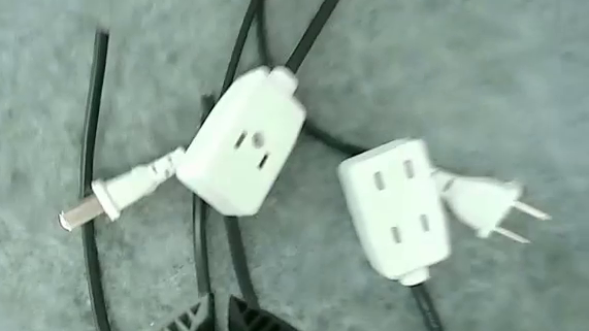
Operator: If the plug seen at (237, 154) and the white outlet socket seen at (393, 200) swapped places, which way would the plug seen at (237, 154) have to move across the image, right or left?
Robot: Right.
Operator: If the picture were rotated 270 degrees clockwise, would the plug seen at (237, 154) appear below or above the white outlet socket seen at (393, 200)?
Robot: Below.
